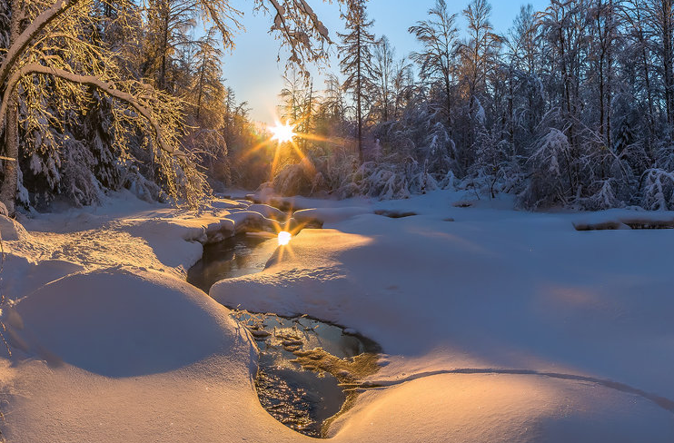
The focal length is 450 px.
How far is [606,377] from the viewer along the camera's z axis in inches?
165

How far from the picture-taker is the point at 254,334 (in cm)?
692

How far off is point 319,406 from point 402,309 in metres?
2.64

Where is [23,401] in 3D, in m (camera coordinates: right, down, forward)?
(-1.95, 1.12, 3.49)

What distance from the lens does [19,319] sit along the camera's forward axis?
14.5 ft

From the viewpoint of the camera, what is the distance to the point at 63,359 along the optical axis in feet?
13.6

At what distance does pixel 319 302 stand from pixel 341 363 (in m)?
2.13

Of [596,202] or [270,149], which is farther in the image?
[270,149]

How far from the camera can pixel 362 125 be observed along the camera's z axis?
2995 centimetres

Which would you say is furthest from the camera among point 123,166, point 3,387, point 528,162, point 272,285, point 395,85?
point 395,85

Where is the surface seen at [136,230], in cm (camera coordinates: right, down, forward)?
(-447, 11, 1164)

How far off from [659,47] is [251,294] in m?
18.2

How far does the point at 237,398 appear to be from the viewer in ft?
14.0

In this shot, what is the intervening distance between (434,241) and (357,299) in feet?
8.22

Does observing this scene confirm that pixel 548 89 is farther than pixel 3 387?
Yes

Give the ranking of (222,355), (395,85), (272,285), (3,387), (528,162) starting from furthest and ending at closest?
(395,85)
(528,162)
(272,285)
(222,355)
(3,387)

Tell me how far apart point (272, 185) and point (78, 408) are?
2394 centimetres

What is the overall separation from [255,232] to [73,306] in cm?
1117

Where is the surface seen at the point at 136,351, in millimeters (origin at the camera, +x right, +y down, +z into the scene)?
(-1704, 1119, 4580)

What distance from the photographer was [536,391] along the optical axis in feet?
12.2

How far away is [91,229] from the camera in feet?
37.3

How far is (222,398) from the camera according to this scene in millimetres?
4203

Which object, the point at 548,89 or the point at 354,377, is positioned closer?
the point at 354,377
